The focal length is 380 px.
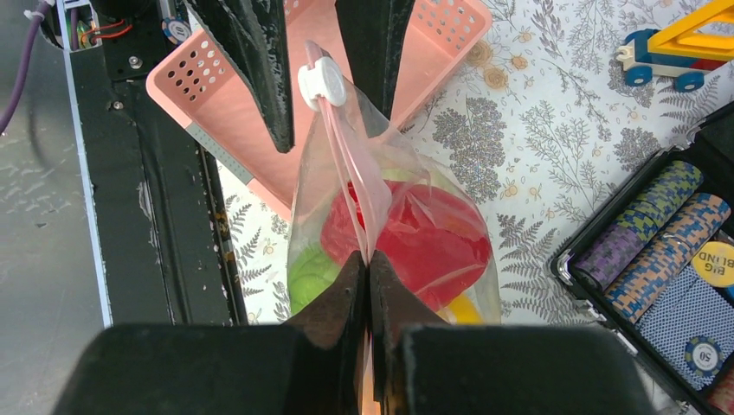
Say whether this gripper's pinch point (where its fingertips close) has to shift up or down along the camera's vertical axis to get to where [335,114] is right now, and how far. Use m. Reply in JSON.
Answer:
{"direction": "up", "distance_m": 0.050}

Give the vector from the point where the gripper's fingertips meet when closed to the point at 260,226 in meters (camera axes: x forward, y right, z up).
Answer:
(0.266, -0.122, 0.001)

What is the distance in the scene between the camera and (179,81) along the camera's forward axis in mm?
384

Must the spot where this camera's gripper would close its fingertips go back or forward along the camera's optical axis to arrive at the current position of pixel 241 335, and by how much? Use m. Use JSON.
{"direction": "back", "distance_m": 0.116}

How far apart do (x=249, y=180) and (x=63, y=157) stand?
249mm

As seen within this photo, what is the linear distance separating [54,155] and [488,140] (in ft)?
1.629

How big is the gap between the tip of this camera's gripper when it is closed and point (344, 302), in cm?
5.8

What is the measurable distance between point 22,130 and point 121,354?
54.7cm

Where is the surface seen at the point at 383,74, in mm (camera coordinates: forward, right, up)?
(143, 5, 52)

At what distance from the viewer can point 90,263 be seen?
0.398 m

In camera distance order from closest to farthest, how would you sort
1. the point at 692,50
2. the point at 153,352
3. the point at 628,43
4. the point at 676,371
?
the point at 153,352 < the point at 676,371 < the point at 692,50 < the point at 628,43

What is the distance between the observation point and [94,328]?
1.272 feet

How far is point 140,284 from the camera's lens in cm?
39.6

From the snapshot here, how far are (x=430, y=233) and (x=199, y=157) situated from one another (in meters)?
0.340

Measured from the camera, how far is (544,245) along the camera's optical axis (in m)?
0.427

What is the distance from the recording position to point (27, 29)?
44.1 cm

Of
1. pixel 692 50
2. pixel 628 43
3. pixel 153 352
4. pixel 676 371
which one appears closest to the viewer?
pixel 153 352

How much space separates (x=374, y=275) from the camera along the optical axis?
0.376 feet

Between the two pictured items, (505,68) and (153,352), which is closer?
(153,352)

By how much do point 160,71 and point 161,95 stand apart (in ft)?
0.086

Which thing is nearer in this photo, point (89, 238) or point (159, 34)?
point (89, 238)

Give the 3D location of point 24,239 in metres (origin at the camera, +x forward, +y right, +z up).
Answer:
(0.399, -0.373, -0.030)

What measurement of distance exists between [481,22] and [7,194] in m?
0.542

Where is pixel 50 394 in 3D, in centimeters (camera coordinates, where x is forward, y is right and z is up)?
(37.6, -32.4, -18.5)

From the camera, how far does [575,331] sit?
0.033 m

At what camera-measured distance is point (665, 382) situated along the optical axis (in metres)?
0.376
